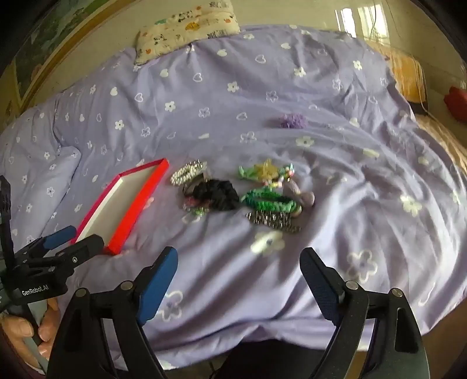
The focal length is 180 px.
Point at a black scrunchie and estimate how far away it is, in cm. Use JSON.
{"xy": [221, 195], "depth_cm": 27.6}
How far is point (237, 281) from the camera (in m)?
0.18
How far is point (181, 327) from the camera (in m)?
0.15
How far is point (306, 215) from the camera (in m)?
0.24
